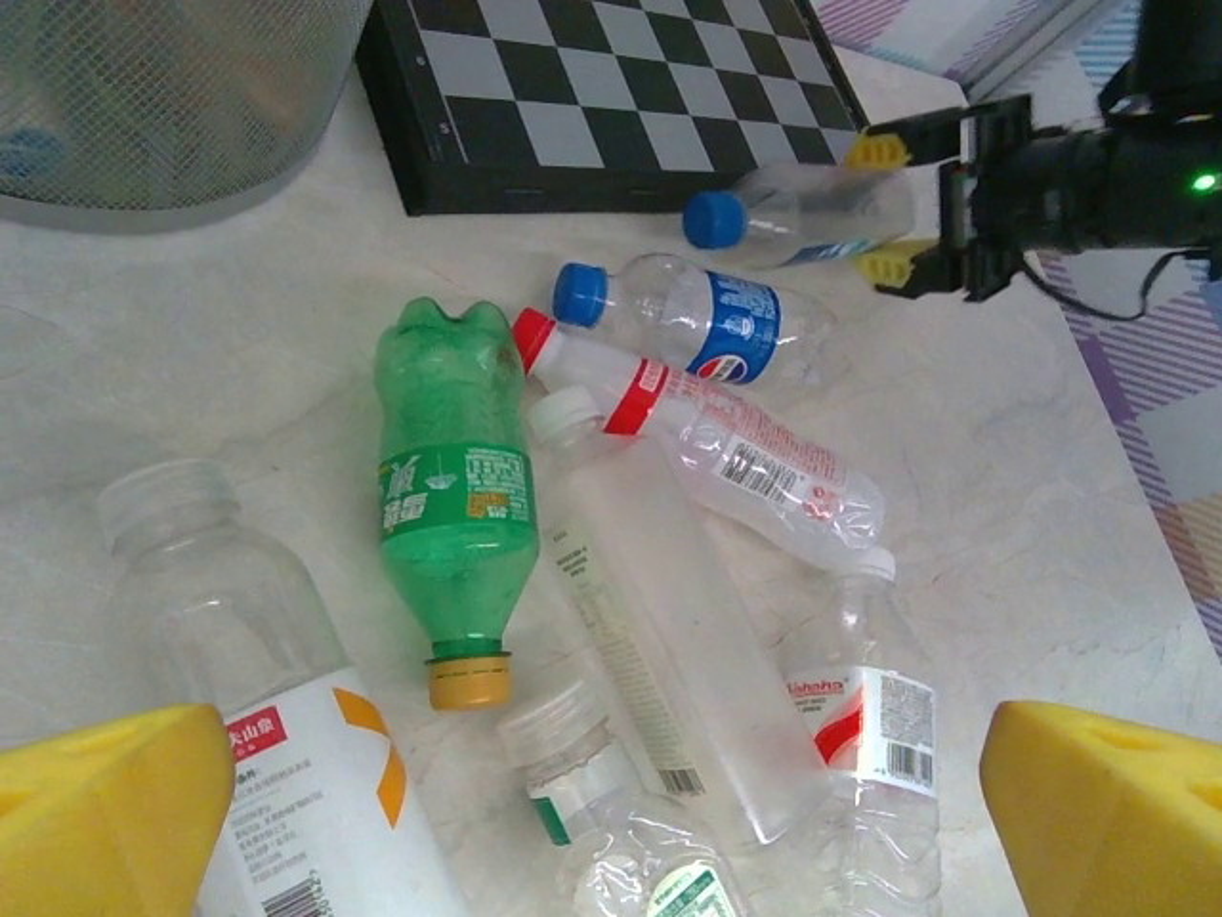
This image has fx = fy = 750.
<question>To slide the Wahaha bottle near x=218, y=616 toward the green bottle near x=461, y=533, which way should I push it, right or left, from the camera's view?
1) left 2) right</question>
<answer>2) right</answer>
<question>After swapping the green bottle near x=461, y=533 with the Wahaha bottle near x=218, y=616, is the Wahaha bottle near x=218, y=616 on the right or left side of the green bottle near x=461, y=533, as seen by the camera?
1) left 2) right</question>
<answer>2) right</answer>
